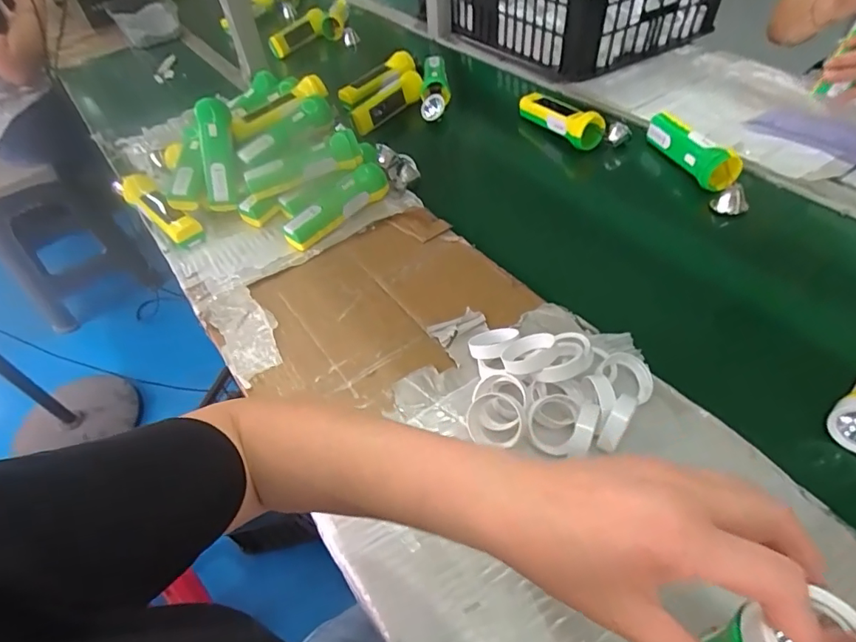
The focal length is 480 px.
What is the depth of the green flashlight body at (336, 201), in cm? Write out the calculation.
Opposite edges: (284, 236), (383, 170)
True span ≈ 16.7 cm
Span in the image = sqrt((383 - 284)^2 + (236 - 170)^2) = 119 px
Distance from the camera = focal length * true span / span in the image = 480 * 16.7 / 119 = 67.4 cm
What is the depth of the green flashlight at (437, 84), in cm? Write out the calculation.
Opposite edges: (438, 55), (434, 122)
True span ≈ 12.6 cm
Span in the image = sqrt((438 - 434)^2 + (122 - 55)^2) = 67 px
Distance from the camera = focal length * true span / span in the image = 480 * 12.6 / 67 = 90.3 cm
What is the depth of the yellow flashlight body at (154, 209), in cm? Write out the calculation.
Opposite edges: (123, 177), (196, 241)
True span ≈ 14.1 cm
Span in the image = sqrt((196 - 123)^2 + (241 - 177)^2) = 97 px
Distance from the camera = focal length * true span / span in the image = 480 * 14.1 / 97 = 69.8 cm
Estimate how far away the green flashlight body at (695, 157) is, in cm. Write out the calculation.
Opposite edges: (646, 129), (737, 181)
True span ≈ 15.0 cm
Span in the image = sqrt((737 - 646)^2 + (181 - 129)^2) = 105 px
Distance from the camera = focal length * true span / span in the image = 480 * 15.0 / 105 = 68.6 cm
